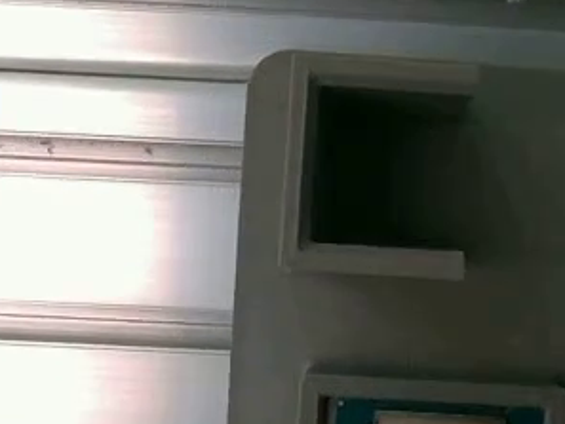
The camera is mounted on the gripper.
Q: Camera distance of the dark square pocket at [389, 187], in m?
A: 0.170 m, roughly.
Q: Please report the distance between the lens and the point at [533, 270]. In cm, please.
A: Close to 16.6 cm.
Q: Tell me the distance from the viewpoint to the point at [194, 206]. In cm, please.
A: 18.2 cm from the camera.
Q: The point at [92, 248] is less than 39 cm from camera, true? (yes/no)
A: Yes.
